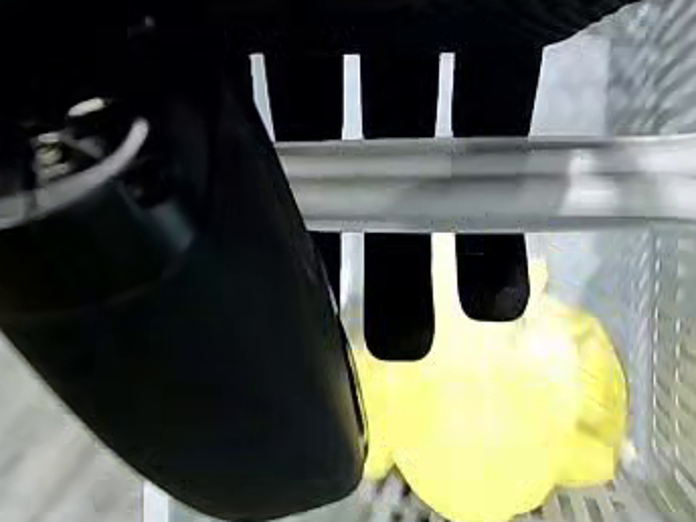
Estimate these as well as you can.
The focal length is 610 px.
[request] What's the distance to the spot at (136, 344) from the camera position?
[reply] 6.1 cm
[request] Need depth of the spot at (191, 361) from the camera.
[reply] 6.4 cm
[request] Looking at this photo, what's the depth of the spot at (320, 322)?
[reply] 8.1 cm
